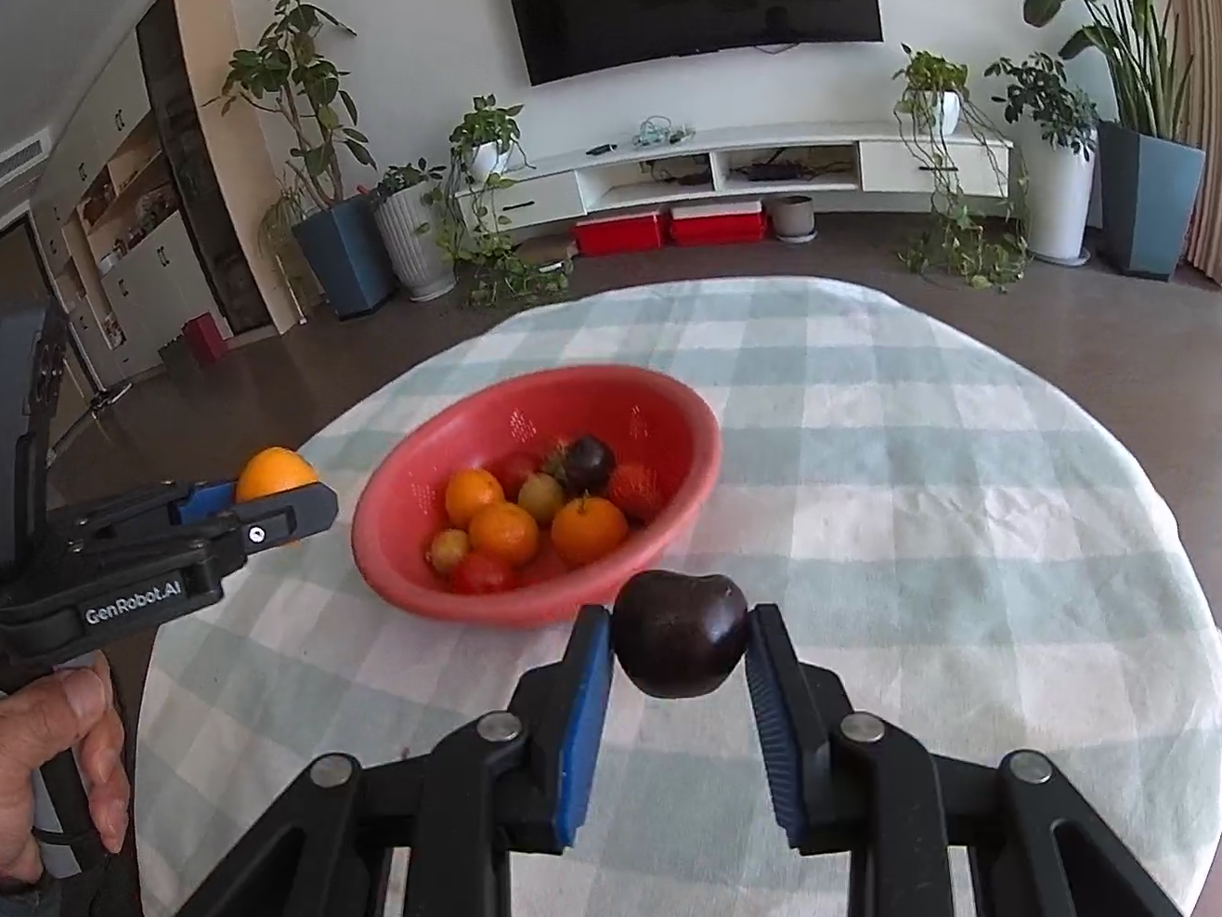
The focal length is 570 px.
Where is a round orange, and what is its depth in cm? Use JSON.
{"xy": [589, 526], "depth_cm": 27.9}
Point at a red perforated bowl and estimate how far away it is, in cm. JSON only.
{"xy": [656, 421], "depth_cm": 32.5}
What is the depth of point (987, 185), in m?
1.51
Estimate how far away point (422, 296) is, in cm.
219.2
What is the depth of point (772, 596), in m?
0.26
